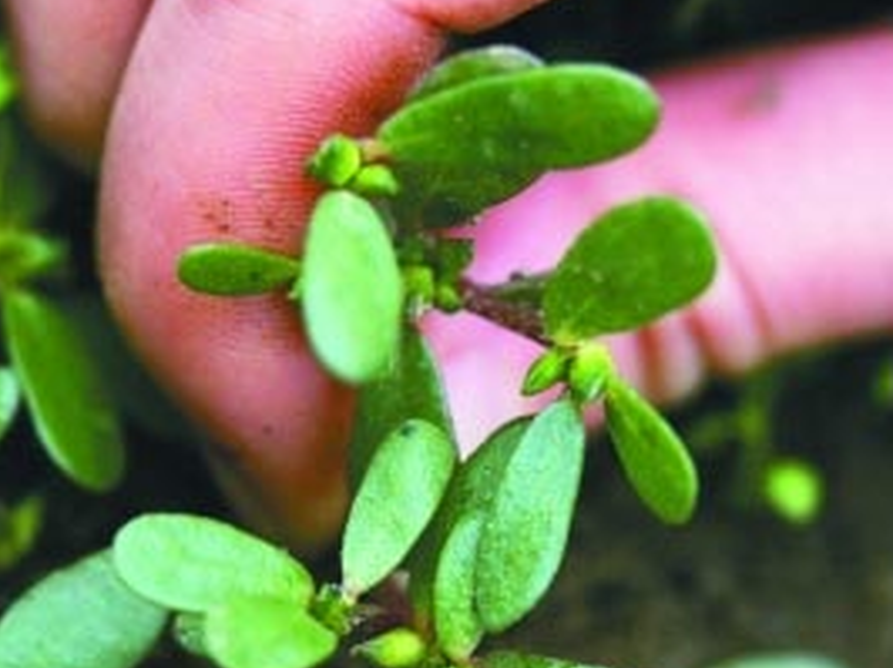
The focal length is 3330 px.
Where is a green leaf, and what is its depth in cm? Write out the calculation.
Position in the image: (508, 135)
Endpoints: (394, 172), (652, 92)
Apparent size = sqrt((652 - 394)^2 + (172 - 92)^2) = 270 px
Actual size: about 1.7 cm
Distance = focal length * actual size / apparent size = 3330 * 1.7 / 270 = 21.0 cm
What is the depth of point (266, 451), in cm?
23.8
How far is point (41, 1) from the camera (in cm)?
24.4
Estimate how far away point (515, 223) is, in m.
0.26
